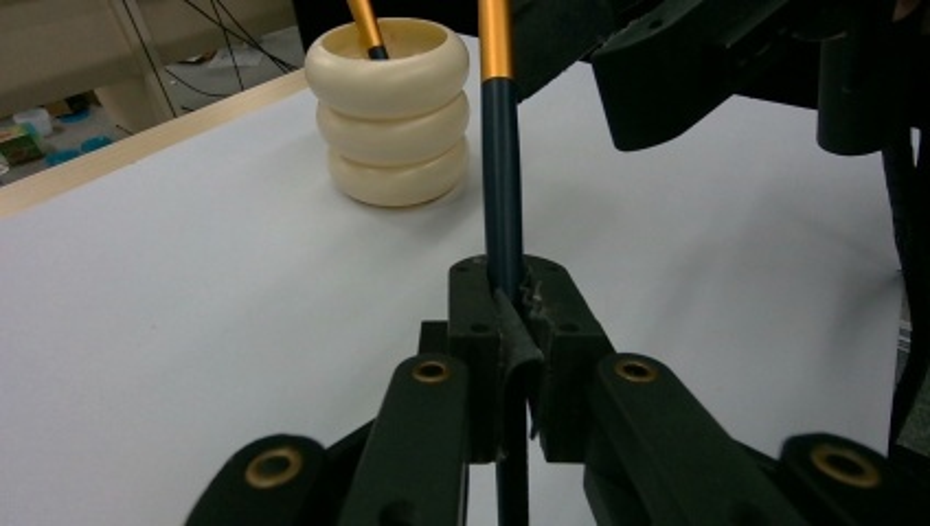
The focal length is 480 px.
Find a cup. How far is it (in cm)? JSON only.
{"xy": [391, 106], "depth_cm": 26.9}
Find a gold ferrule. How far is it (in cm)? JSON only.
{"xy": [498, 51], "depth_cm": 8.9}
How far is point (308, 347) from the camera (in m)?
0.244
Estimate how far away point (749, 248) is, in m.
0.299
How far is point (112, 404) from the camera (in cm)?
22.0
